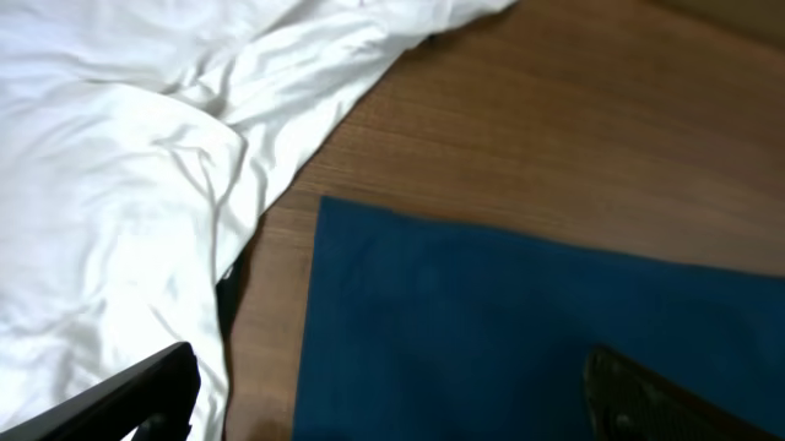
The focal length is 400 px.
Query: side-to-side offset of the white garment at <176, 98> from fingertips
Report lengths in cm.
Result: 13.8 cm to the left
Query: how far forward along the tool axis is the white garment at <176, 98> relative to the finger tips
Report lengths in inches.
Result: About 7.4 in
